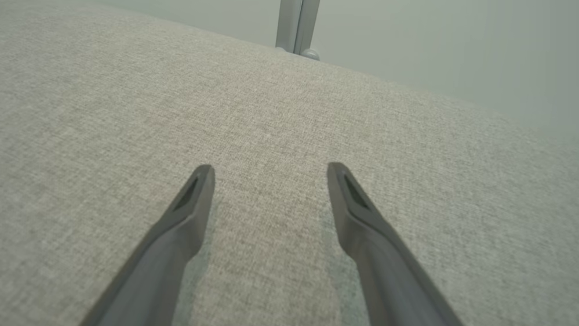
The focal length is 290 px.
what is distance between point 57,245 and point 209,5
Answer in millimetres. around 546 millimetres
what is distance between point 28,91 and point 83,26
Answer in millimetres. around 110 millimetres
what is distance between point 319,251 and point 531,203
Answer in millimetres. around 110 millimetres
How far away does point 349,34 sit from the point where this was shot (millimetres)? around 511 millimetres
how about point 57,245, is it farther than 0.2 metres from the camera no
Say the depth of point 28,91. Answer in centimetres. around 13.8 centimetres
